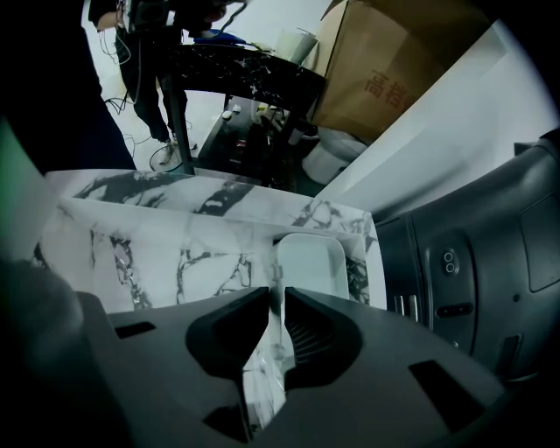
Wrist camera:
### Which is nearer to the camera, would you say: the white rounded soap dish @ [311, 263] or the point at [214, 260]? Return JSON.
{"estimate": "white rounded soap dish @ [311, 263]"}

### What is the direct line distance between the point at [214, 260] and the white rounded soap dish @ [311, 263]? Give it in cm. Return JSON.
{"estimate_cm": 17.1}

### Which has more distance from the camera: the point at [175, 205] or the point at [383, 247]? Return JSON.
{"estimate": "point at [383, 247]"}

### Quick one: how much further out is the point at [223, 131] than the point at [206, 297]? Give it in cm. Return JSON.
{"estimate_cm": 48.6}

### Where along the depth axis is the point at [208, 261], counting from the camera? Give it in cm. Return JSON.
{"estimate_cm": 21.1}

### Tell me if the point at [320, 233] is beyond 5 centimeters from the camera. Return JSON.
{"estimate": true}

